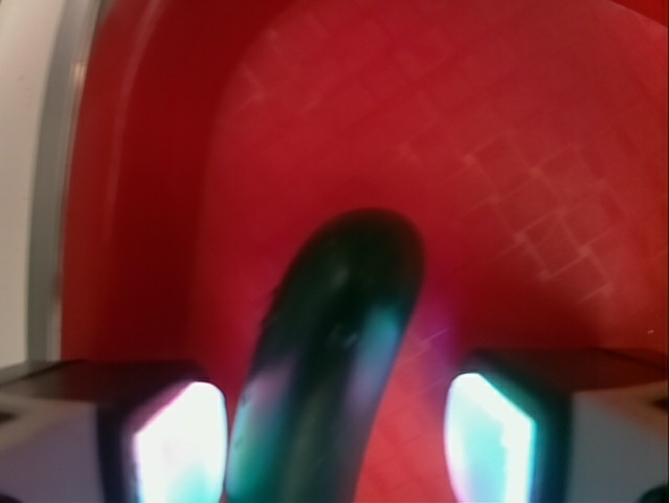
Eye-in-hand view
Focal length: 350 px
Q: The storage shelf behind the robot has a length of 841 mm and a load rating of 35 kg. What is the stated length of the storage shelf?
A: 841 mm.
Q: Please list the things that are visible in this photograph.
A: A dark green, elongated object, a red textured surface with a raised side, a pale edge, and two gripper fingers are visible.
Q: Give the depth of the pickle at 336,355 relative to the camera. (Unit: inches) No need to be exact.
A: 2 inches
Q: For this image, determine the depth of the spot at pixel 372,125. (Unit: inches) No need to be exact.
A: 3 inches
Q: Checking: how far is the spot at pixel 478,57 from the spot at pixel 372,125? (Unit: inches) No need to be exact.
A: 1 inch
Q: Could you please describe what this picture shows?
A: The picture shows a blurry close-up of a dark green, rounded, elongated object lying on a red patterned surface, with the tips of a gripper on either side of it.
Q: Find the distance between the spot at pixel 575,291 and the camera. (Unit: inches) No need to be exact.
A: 3 inches
